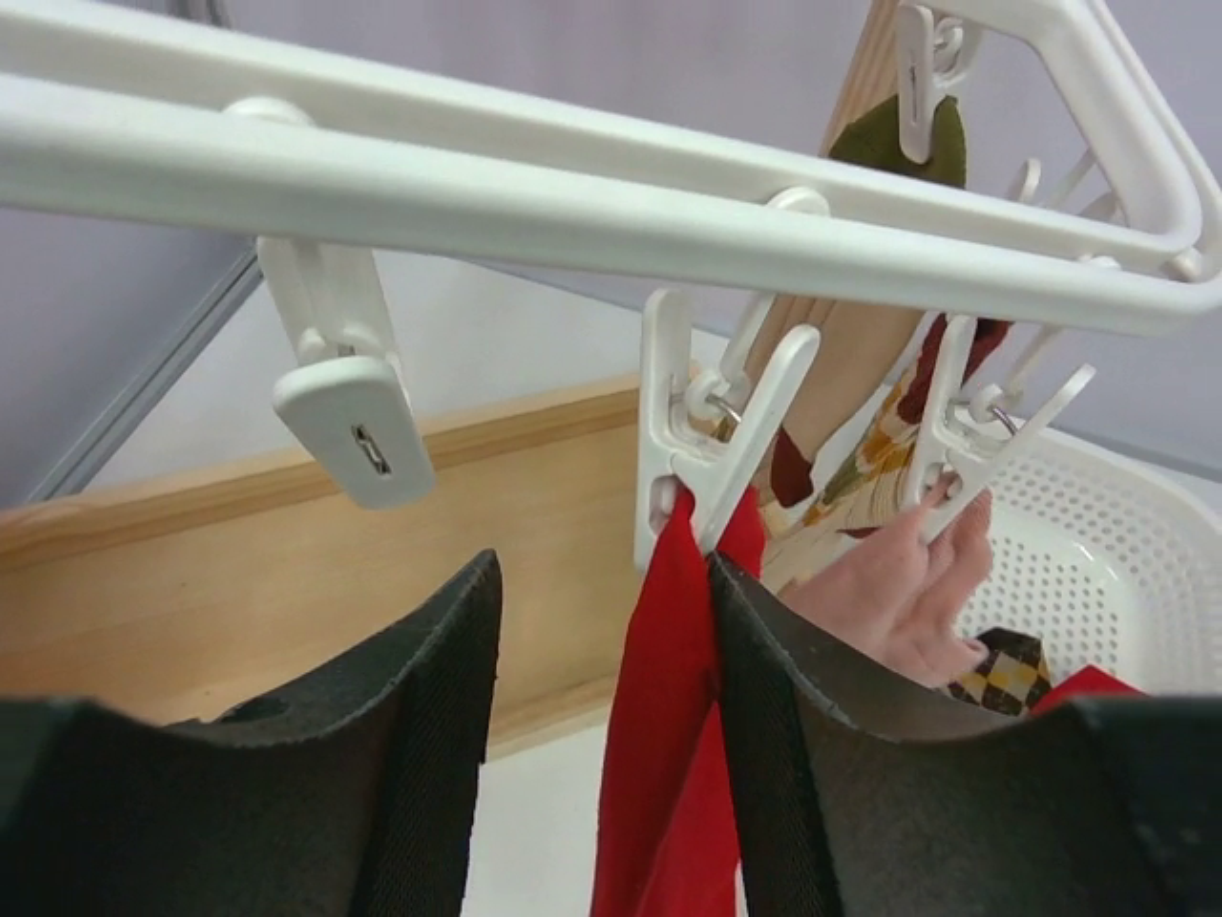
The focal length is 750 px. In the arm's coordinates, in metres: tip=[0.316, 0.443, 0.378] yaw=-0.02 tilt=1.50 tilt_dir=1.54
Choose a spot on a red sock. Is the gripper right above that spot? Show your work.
Red sock: at (669, 767)
Where the gripper would land: (597, 564)
Gap right in the image ~ 0.013 m
Gap up in the image ~ -0.037 m
Image right, in the arm's axes = (cos(yaw), sin(yaw)) = (cos(-0.02), sin(-0.02)) = (1.000, -0.020)
Image up, in the arm's axes = (-sin(yaw), cos(yaw)) = (0.020, 1.000)
Move = gap right * image right + gap up * image up = 0.013 * (1.000, -0.020) + (-0.037) * (0.020, 1.000) = (0.012, -0.037) m
Goal = tip + move = (0.316, 0.443) + (0.012, -0.037) = (0.328, 0.406) m
Length of the move = sqrt(0.012**2 + (-0.037)**2) = 0.039 m
Lined up (within 0.02 m)? 0.039 >= 0.02, so no
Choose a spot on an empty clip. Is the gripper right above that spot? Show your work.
Empty clip: at (346, 402)
Where the gripper would land: (597, 564)
Gap right in the image ~ -0.040 m
Gap up in the image ~ 0.000 m
Image right, in the arm's axes = (cos(yaw), sin(yaw)) = (cos(-0.02), sin(-0.02)) = (1.000, -0.020)
Image up, in the arm's axes = (-sin(yaw), cos(yaw)) = (0.020, 1.000)
Move = gap right * image right + gap up * image up = -0.040 * (1.000, -0.020) + 0.000 * (0.020, 1.000) = (-0.040, 0.001) m
Goal = tip + move = (0.316, 0.443) + (-0.040, 0.001) = (0.276, 0.444) m
Length of the move = sqrt((-0.040)**2 + 0.001**2) = 0.040 m
Lined up (within 0.02 m)? 0.040 >= 0.02, so no
